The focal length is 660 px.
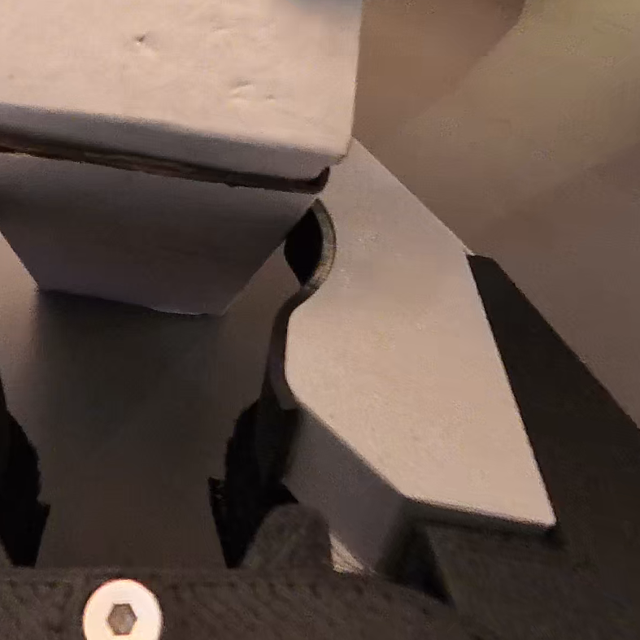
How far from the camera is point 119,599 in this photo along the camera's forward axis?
2.22 inches

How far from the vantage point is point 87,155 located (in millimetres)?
77

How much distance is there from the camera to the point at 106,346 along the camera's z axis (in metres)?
0.170

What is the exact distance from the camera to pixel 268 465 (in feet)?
0.278

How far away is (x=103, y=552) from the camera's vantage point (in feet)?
0.514

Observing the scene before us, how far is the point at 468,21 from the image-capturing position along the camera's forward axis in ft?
0.827

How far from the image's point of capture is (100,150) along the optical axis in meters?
0.077

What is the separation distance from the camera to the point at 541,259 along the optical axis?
22.2 cm
